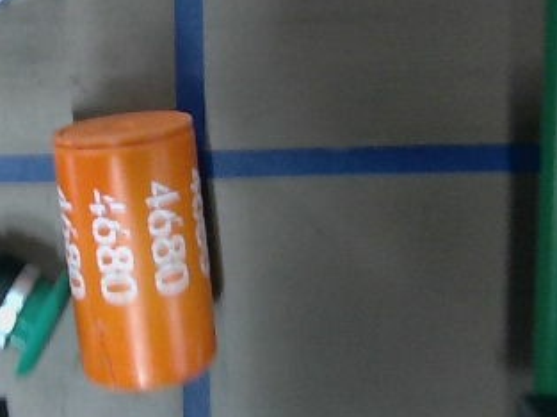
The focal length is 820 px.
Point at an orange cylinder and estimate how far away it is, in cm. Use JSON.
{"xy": [129, 179], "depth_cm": 24.8}
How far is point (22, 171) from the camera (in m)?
0.29
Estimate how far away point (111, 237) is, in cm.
25.1
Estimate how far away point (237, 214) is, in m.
0.29
